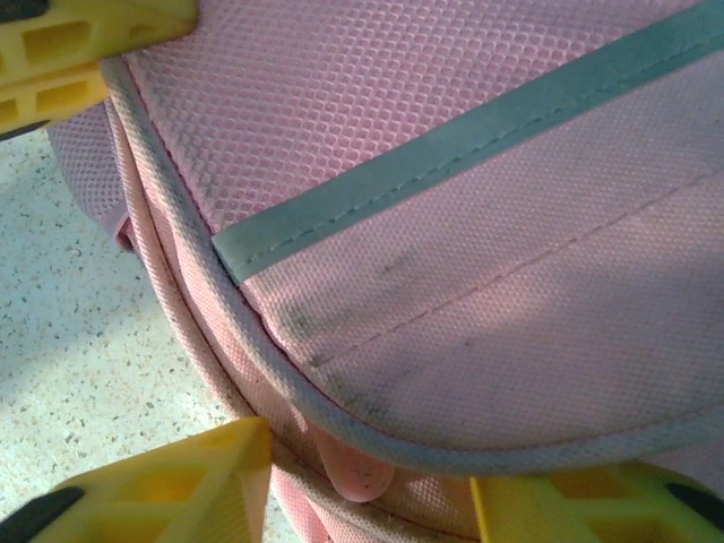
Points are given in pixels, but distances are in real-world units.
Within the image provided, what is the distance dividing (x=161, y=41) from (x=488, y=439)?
9.1cm

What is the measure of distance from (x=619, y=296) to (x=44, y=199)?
288mm

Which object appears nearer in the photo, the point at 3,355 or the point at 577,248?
the point at 577,248

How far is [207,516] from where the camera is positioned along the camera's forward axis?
60mm

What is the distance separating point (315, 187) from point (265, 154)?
0.037ft

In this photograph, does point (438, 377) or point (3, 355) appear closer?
point (438, 377)

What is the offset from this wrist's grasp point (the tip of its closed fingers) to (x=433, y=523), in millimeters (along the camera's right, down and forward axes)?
(12, 13, -9)

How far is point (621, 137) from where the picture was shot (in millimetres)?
73

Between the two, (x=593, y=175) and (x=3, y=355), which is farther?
(x=3, y=355)

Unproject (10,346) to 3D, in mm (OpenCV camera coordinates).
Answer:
(-191, 38, 237)

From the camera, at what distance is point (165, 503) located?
6.0 centimetres

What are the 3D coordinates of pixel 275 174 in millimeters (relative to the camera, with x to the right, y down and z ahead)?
(-16, -18, 78)

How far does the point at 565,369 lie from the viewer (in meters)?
0.069

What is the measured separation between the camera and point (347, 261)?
0.236 feet

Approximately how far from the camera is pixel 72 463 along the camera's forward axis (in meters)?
0.220

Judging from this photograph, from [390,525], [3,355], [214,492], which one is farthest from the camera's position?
[3,355]

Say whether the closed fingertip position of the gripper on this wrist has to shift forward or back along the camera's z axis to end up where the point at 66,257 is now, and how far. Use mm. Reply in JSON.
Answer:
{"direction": "forward", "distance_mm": 147}

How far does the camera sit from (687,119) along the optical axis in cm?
7.2

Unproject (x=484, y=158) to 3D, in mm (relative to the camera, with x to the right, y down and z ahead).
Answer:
(21, -20, 75)

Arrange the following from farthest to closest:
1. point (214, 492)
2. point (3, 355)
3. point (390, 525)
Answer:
1. point (3, 355)
2. point (390, 525)
3. point (214, 492)

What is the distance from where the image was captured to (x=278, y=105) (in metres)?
0.080

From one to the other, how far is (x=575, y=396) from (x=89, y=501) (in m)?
0.072

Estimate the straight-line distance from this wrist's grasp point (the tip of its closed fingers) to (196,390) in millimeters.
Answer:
149

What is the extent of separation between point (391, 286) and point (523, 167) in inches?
1.18

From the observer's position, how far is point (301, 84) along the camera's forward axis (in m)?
0.081

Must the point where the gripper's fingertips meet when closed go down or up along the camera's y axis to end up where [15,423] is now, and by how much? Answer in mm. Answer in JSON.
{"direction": "down", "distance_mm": 43}

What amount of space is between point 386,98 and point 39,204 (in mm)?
254
